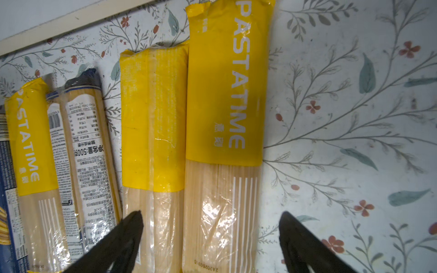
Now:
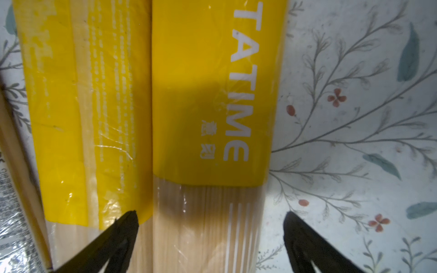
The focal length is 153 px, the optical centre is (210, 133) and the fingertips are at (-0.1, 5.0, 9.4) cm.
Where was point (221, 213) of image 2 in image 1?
[228, 183]
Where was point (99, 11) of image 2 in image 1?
[161, 66]
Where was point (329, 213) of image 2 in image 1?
[318, 197]
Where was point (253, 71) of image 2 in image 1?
[245, 92]
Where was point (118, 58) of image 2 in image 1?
[169, 90]
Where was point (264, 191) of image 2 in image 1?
[262, 175]
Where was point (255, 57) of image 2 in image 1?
[246, 85]
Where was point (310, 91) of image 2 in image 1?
[292, 103]
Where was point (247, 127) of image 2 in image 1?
[243, 126]
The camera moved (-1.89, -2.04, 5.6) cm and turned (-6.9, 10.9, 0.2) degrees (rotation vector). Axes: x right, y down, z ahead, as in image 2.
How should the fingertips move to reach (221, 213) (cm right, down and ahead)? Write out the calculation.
Same point in image 1: (228, 183)
Lens distortion: small
Without the rotation = (228, 183) rotated by (6.9, -10.9, -0.2) degrees = (199, 163)
Shift in y = 163 - 213 = -50 px
Pixels from centre = 163 - 133 = 30 px
Depth = (focal length · move down - pixels from centre · move ahead) / shift = (153 · (-2.04) - 30 · 5.6) / (-50) = (-312.12 - 168) / (-50) = -480.12 / (-50) = 9.6 cm
Right of the camera ≈ 0.7 cm
Down from the camera ≈ 4.7 cm
Offset = (right, down, depth) - fingertips = (0.7, 4.7, 9.6) - (-0.1, 5.0, 9.4) = (0.8, -0.3, 0.2) cm
Between the fingers? yes
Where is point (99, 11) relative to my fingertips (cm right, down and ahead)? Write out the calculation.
Same point in image 1: (161, 66)
Lens distortion: small
Without the rotation = (161, 66) rotated by (6.9, -10.9, -0.2) degrees = (121, 36)
Shift in y = 36 - 11 = 25 px
Pixels from centre = 36 - 133 = -97 px
Depth = (focal length · move down - pixels from centre · move ahead) / shift = (153 · (-2.04) - (-97) · 5.6) / 25 = (-312.12 - (-543.2)) / 25 = 231.08 / 25 = 9.2 cm
Right of the camera ≈ -6.7 cm
Down from the camera ≈ -6.9 cm
Offset = (right, down, depth) - fingertips = (-6.7, -6.9, 9.2) - (-0.1, 5.0, 9.4) = (-6.6, -11.9, -0.2) cm
Between the fingers? no
